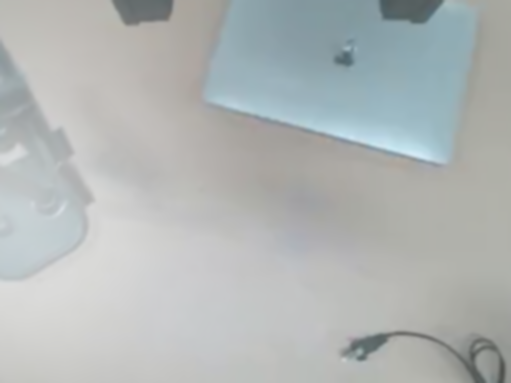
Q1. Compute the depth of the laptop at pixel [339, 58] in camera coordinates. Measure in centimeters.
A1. Roughly 59 centimetres from the viewpoint.

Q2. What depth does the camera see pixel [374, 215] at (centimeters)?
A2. About 57 centimetres from the camera.

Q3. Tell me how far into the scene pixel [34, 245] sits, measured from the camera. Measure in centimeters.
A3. Looks like 54 centimetres.

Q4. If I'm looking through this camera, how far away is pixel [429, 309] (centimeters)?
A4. That's 56 centimetres.

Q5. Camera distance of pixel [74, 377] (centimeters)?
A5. That's 53 centimetres.

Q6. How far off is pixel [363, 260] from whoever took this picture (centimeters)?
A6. The camera is 56 centimetres from pixel [363, 260].

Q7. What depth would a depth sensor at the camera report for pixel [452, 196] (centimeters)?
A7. I'd say 58 centimetres.

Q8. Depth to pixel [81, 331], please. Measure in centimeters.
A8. Somewhere near 54 centimetres.

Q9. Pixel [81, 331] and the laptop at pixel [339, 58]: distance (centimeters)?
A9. It comes to 44 centimetres.

